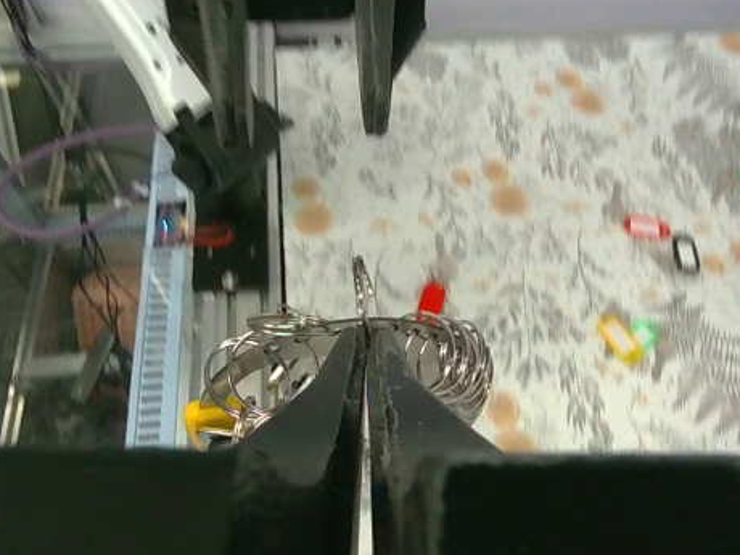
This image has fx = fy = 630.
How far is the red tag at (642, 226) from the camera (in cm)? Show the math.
Real size ≈ 4.7 cm
Edge pixels: (623, 226), (668, 226)
Size in pixels = 668 - 623 = 45 px
Depth = focal length · real size / size in pixels = 630 · 4.7 / 45 = 65.8 cm
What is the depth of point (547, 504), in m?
0.032
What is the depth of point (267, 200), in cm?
63.2
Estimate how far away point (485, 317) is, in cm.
58.1
